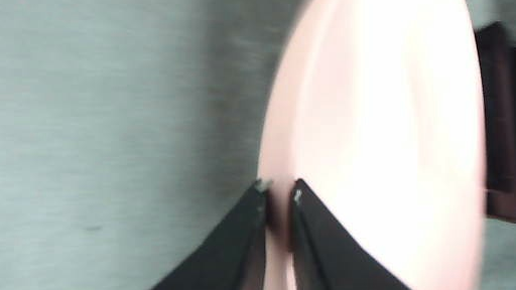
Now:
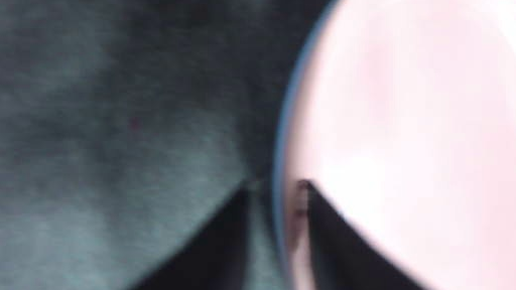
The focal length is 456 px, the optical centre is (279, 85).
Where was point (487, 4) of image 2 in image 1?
out of view
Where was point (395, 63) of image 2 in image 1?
out of view
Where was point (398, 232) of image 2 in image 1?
out of view
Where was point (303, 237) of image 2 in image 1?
on the gripper
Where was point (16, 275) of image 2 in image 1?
out of view
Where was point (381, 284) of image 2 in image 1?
on the gripper
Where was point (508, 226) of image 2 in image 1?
out of view
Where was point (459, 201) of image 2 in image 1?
out of view
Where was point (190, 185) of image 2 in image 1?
out of view
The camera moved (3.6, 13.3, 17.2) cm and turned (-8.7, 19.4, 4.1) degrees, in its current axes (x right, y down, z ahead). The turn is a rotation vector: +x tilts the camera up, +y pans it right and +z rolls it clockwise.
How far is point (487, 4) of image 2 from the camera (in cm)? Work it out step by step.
In image 1: out of view, so can't triangulate
Depth ~ 20.4 cm
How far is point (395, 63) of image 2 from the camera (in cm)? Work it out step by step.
In image 1: out of view, so can't triangulate
Depth ~ 18.1 cm
